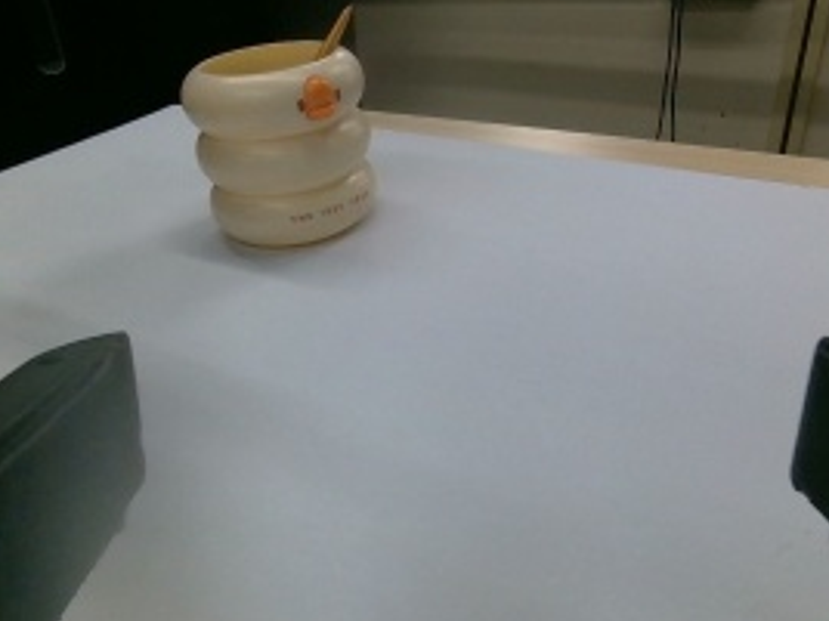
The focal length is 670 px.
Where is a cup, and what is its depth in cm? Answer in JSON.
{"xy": [270, 97], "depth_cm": 34.0}
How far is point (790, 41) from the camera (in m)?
1.286
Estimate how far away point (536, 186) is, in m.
0.429
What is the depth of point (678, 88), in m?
1.424
